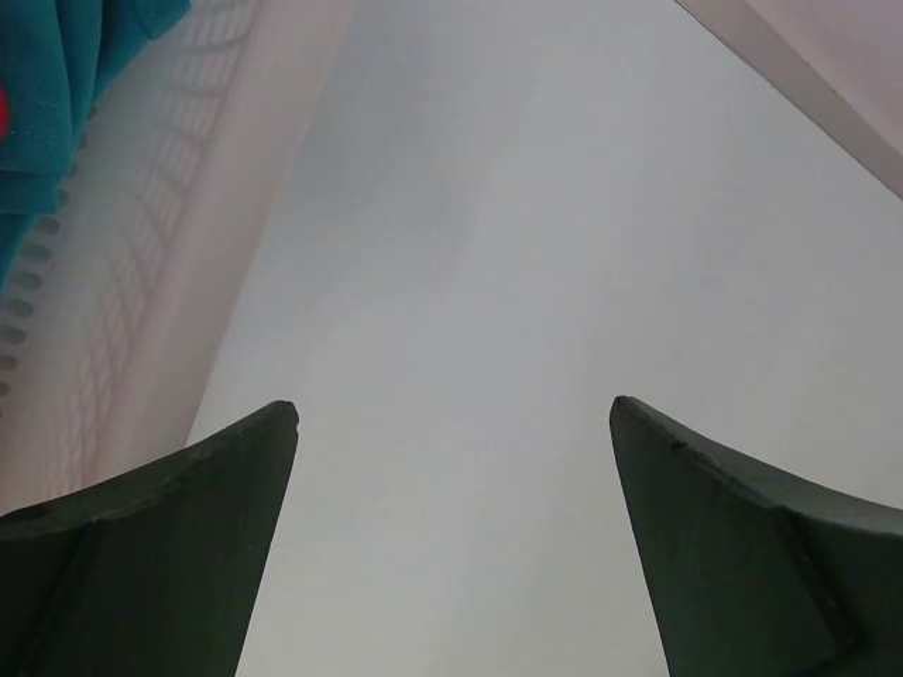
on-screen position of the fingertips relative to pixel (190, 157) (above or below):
Below.
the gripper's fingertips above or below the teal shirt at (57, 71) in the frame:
Below.
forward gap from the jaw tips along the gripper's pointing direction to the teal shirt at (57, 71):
7.2 cm.
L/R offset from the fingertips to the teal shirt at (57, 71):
Left: 10.7 cm.
